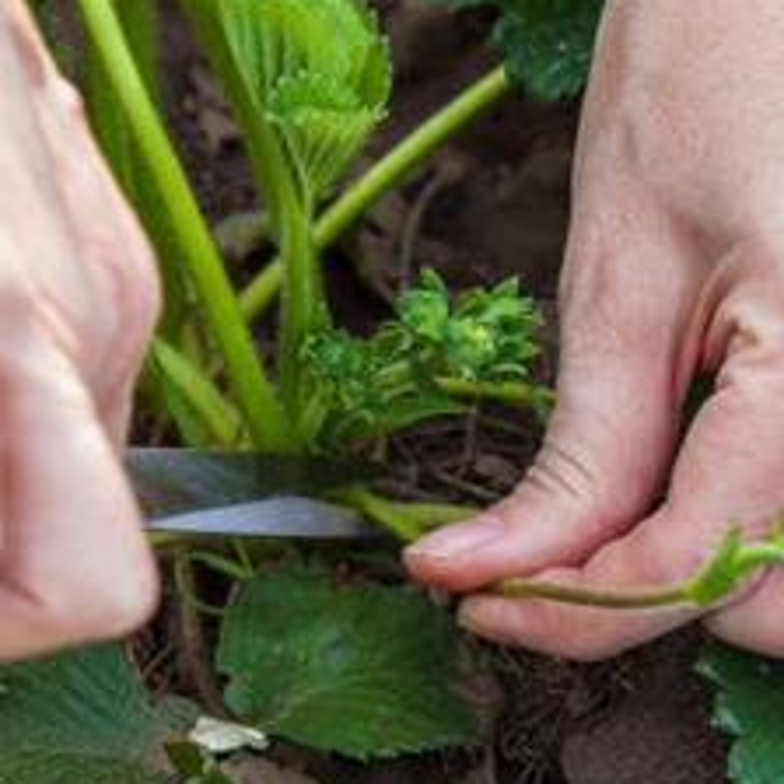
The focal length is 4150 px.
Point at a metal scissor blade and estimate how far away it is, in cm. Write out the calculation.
Position in the image: (246, 495)
Endpoints: (134, 484), (386, 533)
Span in the image = √((386 - 134)² + (533 - 484)²) = 257 px
True span ≈ 4.9 cm
Depth = focal length × true span / span in the image = 4150 × 4.9 / 257 = 79.1 cm
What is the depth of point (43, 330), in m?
0.626
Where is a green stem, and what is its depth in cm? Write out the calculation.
Position in the image: (386, 176)
Endpoints: (246, 302), (505, 71)
Span in the image = √((505 - 246)² + (302 - 71)²) = 347 px
True span ≈ 7.3 cm
Depth = focal length × true span / span in the image = 4150 × 7.3 / 347 = 87.3 cm
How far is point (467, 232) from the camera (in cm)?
97.0
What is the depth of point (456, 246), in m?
0.966
